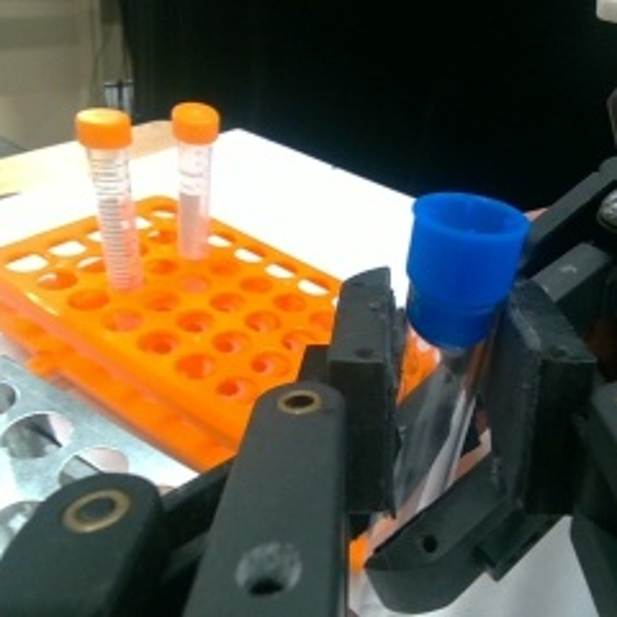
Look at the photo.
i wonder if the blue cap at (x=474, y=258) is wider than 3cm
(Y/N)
N
